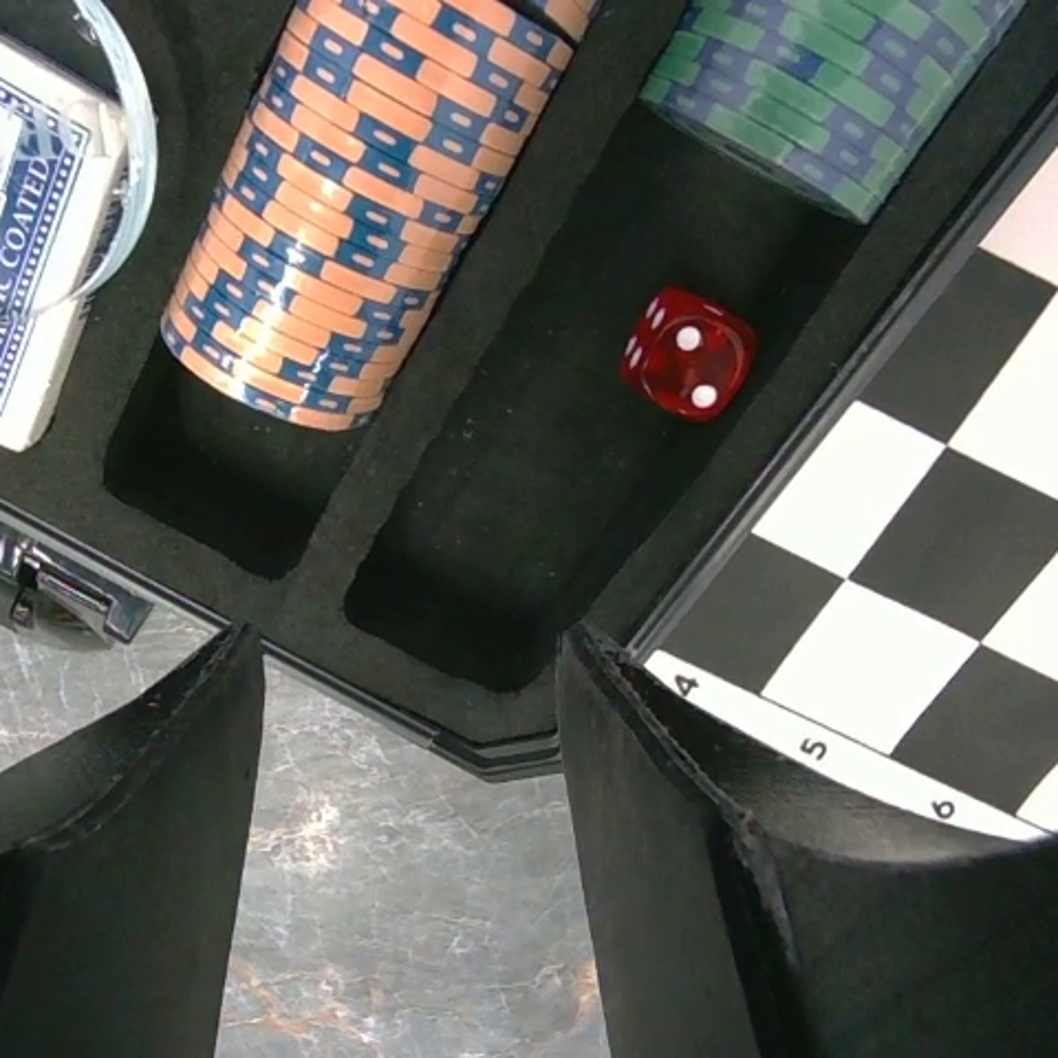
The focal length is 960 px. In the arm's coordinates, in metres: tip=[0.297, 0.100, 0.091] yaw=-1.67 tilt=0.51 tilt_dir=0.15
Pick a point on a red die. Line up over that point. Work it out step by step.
Red die: at (693, 347)
Where the gripper would land: (446, 514)
Offset right in the image ≈ 0.044 m
Offset up in the image ≈ 0.040 m
Image right, in the arm's axes = (cos(yaw), sin(yaw)) = (cos(-1.67), sin(-1.67)) = (-0.099, -0.995)
Image up, in the arm's axes = (-sin(yaw), cos(yaw)) = (0.995, -0.099)
Move = offset right × image right + offset up × image up = 0.044 × (-0.099, -0.995) + 0.040 × (0.995, -0.099) = (0.035, -0.048) m
Target = tip + move = (0.297, 0.100) + (0.035, -0.048) = (0.332, 0.052) m
Length of the move = √(0.035² + (-0.048)²) = 0.059 m
Lined up before the move (within 0.02 m)? 0.059 ≥ 0.02, so no
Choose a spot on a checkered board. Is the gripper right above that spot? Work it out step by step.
Checkered board: at (1023, 618)
Where the gripper would land: (446, 514)
Offset right in the image ≈ 0.134 m
Offset up in the image ≈ -0.031 m
Image right, in the arm's axes = (cos(yaw), sin(yaw)) = (cos(-1.67), sin(-1.67)) = (-0.099, -0.995)
Image up, in the arm's axes = (-sin(yaw), cos(yaw)) = (0.995, -0.099)
Move = offset right × image right + offset up × image up = 0.134 × (-0.099, -0.995) + (-0.031) × (0.995, -0.099) = (-0.044, -0.130) m
Target = tip + move = (0.297, 0.100) + (-0.044, -0.130) = (0.253, -0.030) m
Length of the move = √((-0.044)² + (-0.130)²) = 0.137 m
Lined up (within 0.02 m)? 0.137 ≥ 0.02, so no
